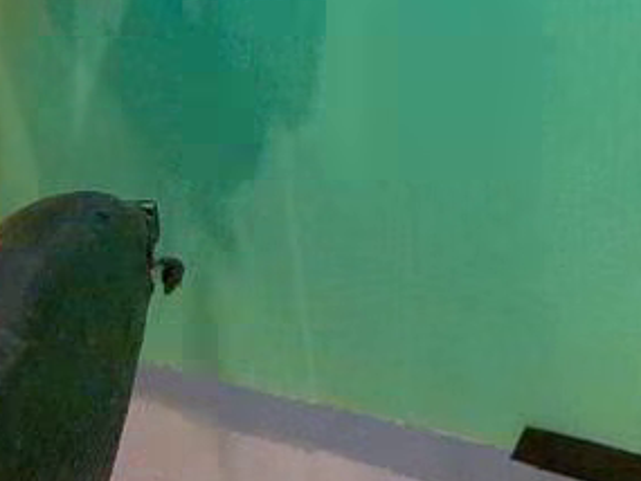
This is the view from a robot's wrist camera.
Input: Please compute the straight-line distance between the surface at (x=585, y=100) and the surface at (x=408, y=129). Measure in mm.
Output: 59 millimetres
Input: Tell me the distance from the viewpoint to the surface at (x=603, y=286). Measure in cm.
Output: 28.3 centimetres
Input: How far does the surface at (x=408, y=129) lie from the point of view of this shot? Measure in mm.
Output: 291 millimetres
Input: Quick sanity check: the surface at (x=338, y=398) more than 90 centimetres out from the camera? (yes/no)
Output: no
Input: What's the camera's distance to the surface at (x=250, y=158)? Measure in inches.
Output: 12.9 inches
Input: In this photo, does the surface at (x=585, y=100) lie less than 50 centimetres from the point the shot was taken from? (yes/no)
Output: yes
